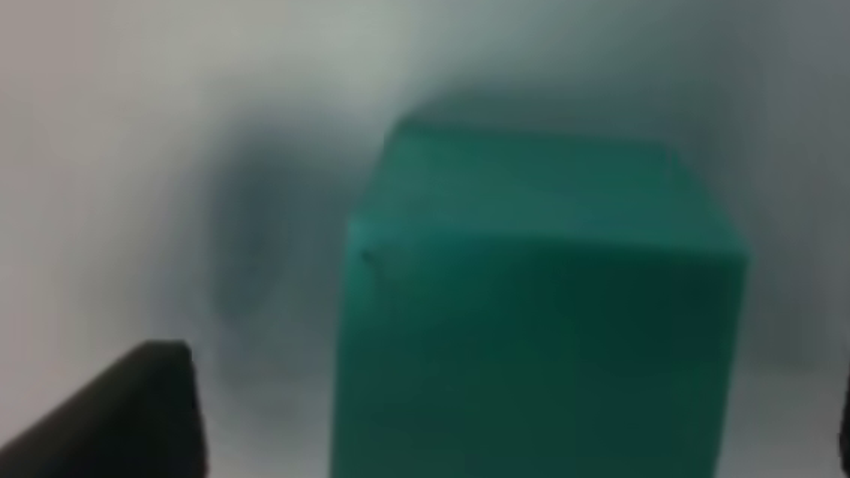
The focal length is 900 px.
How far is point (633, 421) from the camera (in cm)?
10.4
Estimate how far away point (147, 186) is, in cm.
13.2
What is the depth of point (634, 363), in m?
0.102
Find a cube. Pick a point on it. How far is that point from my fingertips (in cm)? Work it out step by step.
Where the fingertips would meet: at (511, 382), depth ≈ 12.0 cm
Cube: at (541, 310), depth ≈ 10.1 cm
Ahead = object depth − fingertip depth = 10.1 − 12.0 = -1.9 cm
Right of the fingertips ≈ 0.3 cm
Down from the fingertips ≈ -1.3 cm
Straight-line distance = √(ahead² + right² + down²) = √((-1.9)² + 0.3² + (-1.3)²) = 2.3 cm
